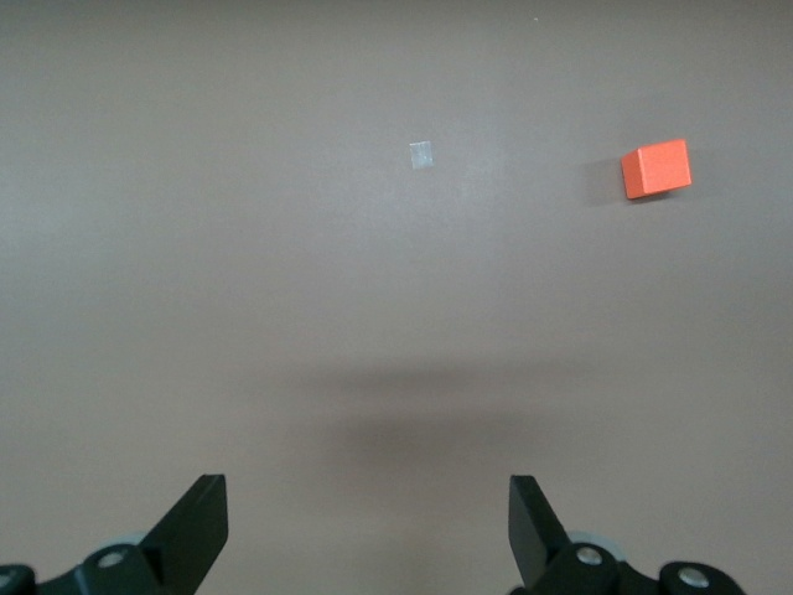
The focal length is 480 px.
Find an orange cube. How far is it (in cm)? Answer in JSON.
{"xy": [653, 167], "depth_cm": 50.2}
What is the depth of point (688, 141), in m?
0.533
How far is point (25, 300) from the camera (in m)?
0.607
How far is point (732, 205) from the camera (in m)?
0.537
